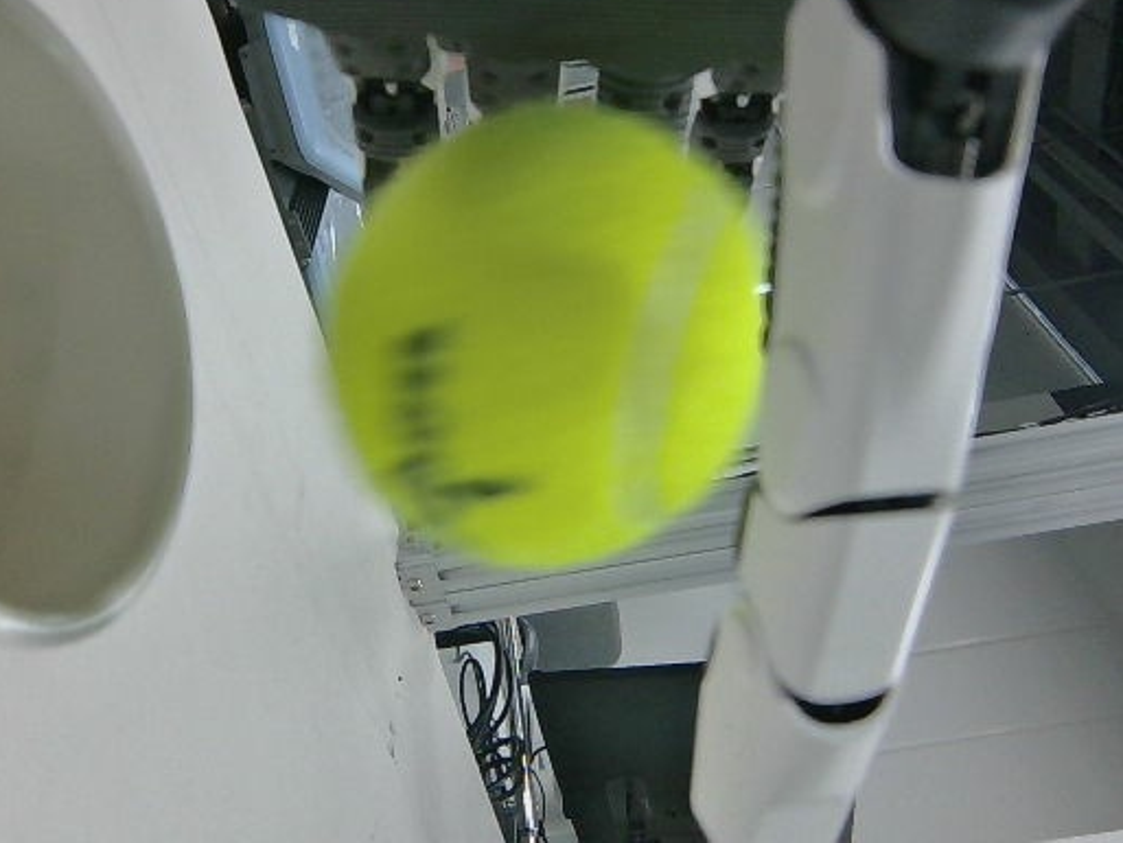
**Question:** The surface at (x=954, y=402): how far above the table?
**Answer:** About 19.3 centimetres.

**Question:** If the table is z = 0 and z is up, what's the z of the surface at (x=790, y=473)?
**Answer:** About 18.0 centimetres.

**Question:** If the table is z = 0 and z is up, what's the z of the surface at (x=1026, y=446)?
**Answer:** About 38.9 centimetres.

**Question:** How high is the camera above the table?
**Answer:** About 16.7 centimetres.

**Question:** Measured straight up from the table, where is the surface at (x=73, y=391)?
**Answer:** About 6.9 centimetres.

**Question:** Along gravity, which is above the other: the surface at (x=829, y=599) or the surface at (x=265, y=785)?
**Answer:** The surface at (x=829, y=599).

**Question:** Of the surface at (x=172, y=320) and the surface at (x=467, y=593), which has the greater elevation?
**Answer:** The surface at (x=172, y=320).

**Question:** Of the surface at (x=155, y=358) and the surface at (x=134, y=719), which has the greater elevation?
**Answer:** The surface at (x=155, y=358).

